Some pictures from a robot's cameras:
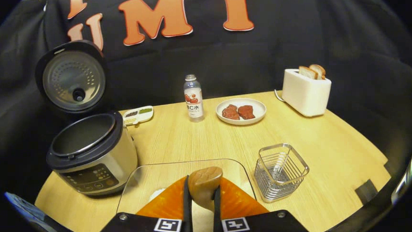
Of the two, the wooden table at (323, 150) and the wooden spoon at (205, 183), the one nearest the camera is the wooden spoon.
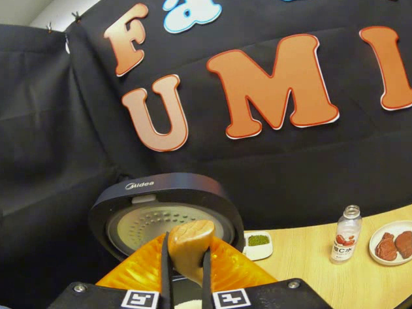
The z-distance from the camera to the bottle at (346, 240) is 36.1 cm.
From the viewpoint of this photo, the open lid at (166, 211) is 26.7 cm away.
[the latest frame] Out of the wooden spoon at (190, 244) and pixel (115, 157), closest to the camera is the wooden spoon at (190, 244).
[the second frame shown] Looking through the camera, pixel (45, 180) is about 64.3 cm away.
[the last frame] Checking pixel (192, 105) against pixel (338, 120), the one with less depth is pixel (338, 120).
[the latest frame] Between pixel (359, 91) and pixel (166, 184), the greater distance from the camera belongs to pixel (359, 91).
